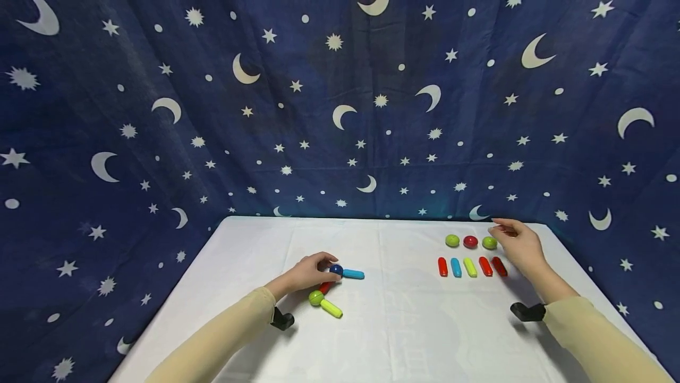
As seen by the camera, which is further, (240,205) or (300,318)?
(240,205)

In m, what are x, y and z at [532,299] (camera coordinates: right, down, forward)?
(0.432, 0.264, 0.549)

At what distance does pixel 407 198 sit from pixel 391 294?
1.061 ft

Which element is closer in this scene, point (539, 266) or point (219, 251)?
point (539, 266)

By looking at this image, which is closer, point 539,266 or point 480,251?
point 539,266

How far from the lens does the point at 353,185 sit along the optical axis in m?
0.741

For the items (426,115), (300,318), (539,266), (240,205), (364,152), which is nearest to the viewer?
(539,266)

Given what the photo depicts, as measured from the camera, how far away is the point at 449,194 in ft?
2.467

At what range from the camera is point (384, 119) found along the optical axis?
2.074ft

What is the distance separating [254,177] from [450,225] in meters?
0.612

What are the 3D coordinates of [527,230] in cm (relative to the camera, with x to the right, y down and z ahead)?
(39.4, 9.0, 51.6)

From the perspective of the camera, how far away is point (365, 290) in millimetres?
593

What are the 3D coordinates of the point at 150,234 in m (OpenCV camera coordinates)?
(-0.422, 0.106, 0.559)

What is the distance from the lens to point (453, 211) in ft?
2.567

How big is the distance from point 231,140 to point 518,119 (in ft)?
2.381

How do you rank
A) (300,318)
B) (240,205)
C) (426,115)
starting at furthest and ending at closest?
1. (240,205)
2. (426,115)
3. (300,318)

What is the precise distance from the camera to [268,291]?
46.4 cm

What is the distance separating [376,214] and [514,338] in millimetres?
455

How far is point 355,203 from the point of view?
2.584 feet

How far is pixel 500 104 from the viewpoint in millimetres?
582

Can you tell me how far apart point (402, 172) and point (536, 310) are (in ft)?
1.439

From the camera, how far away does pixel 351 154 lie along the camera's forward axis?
67.7 cm

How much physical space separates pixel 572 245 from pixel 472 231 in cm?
24.1
